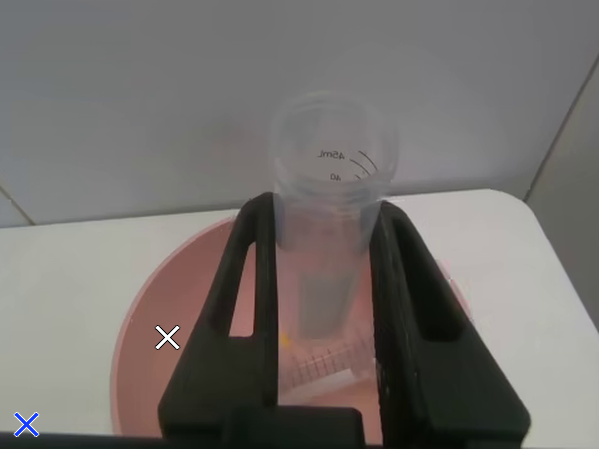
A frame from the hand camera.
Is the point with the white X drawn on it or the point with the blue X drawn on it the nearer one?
The point with the white X drawn on it.

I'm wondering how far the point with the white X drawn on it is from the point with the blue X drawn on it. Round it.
4 inches.

